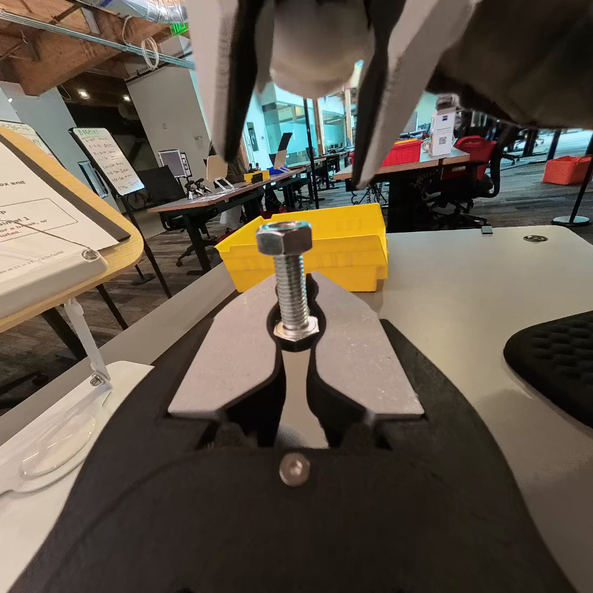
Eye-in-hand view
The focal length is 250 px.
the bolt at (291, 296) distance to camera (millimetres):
83
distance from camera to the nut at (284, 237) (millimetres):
70
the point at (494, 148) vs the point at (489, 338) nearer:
point at (489, 338)
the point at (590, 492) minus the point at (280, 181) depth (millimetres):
-3226
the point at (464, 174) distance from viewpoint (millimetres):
1957
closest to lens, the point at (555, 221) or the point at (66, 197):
point at (66, 197)
